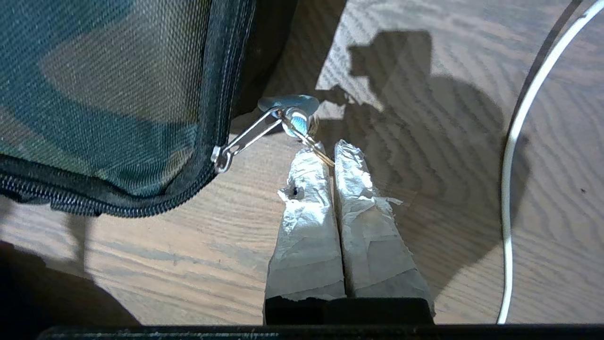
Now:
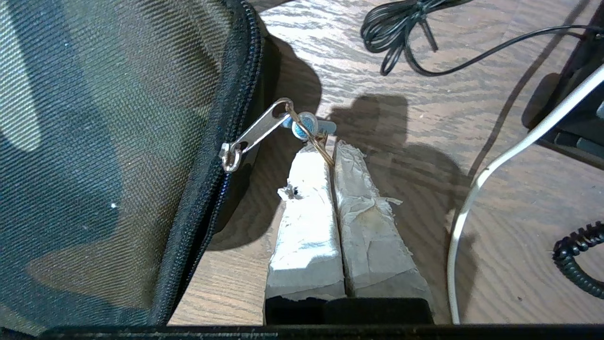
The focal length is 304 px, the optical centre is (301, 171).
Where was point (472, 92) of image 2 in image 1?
out of view
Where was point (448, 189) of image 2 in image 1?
[517, 59]
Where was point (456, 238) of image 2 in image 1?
[519, 118]
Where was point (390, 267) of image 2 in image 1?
on the gripper
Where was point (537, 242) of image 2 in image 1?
out of view
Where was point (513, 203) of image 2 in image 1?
[597, 77]
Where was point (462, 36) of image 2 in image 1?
out of view
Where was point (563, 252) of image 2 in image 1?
out of view
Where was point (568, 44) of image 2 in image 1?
out of view
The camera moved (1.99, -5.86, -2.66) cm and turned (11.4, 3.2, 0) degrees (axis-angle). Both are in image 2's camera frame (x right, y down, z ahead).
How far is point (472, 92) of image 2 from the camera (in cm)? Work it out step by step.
Match in image 1: out of view, so can't triangulate
Depth ≈ 27.4 cm
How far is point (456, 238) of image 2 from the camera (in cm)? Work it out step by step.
Match in image 1: (519, 118)
Lens distortion: small
With the camera's turn undone = (519, 118) rotated by (-11.4, -3.2, 0) degrees = (491, 180)
Parallax in y = 180 - 238 = -58 px
Pixels from centre = 180 - 171 = 9 px
Depth = (focal length * move down - pixels from centre * move ahead) / parallax = (304 * (-5.86) - 9 * (-2.66)) / (-58) = (-1781.44 - (-23.94)) / (-58) = -1757.5 / (-58) = 30.3 cm
